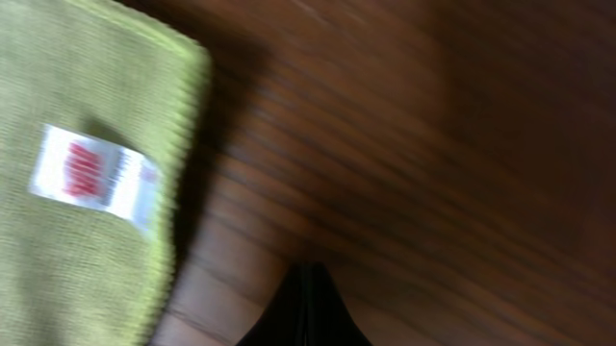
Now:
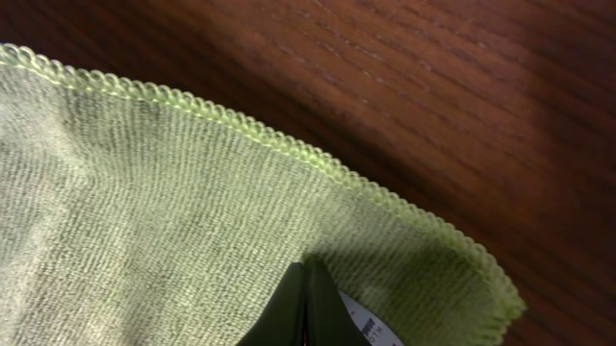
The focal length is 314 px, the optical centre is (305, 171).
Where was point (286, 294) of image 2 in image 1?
on the gripper
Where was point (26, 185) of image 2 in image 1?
out of view
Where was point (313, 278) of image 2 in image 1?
on the gripper
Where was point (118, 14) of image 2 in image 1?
out of view
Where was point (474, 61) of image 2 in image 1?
out of view
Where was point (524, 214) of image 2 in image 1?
[276, 40]
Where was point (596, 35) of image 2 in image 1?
out of view
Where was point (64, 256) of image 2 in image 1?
out of view
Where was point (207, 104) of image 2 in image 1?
out of view
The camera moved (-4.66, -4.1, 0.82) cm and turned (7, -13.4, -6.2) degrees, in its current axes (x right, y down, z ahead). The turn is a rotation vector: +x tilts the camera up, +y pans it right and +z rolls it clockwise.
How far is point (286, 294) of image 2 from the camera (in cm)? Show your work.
In image 1: it moves with the camera, so can't triangulate
Estimated depth ~ 7.1 cm
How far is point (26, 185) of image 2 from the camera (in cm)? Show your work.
In image 1: out of view, so can't triangulate
Estimated depth ~ 10.9 cm
